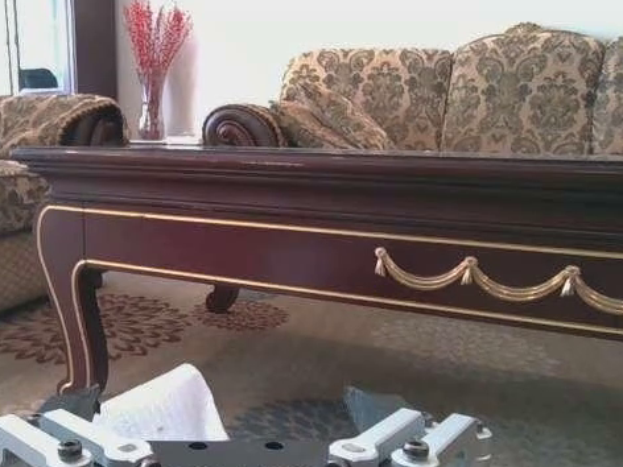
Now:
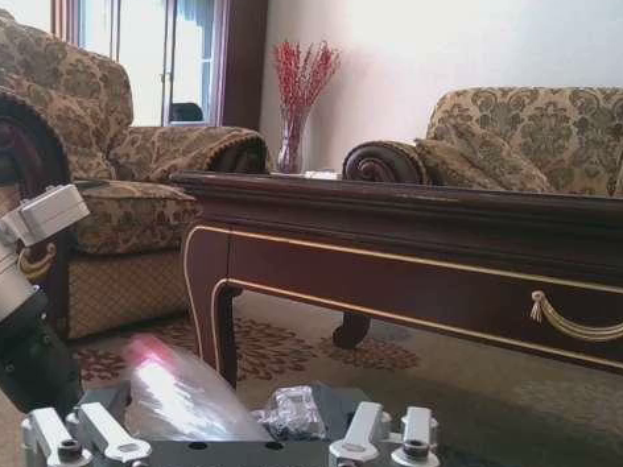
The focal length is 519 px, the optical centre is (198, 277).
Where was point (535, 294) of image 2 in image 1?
[378, 251]
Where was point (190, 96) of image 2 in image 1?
[41, 61]
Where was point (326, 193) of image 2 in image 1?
[178, 164]
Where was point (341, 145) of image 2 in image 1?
[199, 109]
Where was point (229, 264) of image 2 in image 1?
[85, 244]
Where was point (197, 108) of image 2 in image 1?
[50, 74]
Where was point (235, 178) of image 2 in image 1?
[83, 152]
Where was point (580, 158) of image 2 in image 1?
[412, 114]
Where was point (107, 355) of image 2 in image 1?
out of view
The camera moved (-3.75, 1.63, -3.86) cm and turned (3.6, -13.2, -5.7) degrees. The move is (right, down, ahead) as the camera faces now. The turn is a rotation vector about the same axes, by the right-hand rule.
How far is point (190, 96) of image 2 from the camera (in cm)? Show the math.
Match in image 1: (41, 61)
Lens distortion: small
Without the rotation = (41, 61) rotated by (-3.6, 13.2, 5.7) degrees = (186, 98)
Disparity in x = 186 − 190 = -4 px, too small to triangulate
Depth by eye ≈ 327.0 cm
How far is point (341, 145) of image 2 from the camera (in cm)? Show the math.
Match in image 1: (199, 109)
Lens distortion: small
Without the rotation = (199, 109) rotated by (-3.6, 13.2, 5.7) degrees = (335, 147)
Disparity in x = 335 − 341 = -6 px, too small to triangulate
Depth by eye ≈ 302.2 cm
